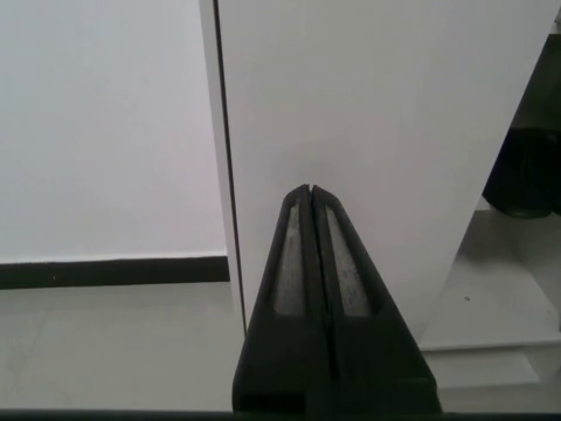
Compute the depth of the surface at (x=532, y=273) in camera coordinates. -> 644 mm
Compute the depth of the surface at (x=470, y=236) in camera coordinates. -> 717 mm
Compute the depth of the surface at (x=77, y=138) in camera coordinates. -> 595 mm
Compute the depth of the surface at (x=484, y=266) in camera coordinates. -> 665 mm
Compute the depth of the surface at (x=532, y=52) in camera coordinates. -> 280 mm
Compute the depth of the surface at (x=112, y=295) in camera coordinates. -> 777 mm
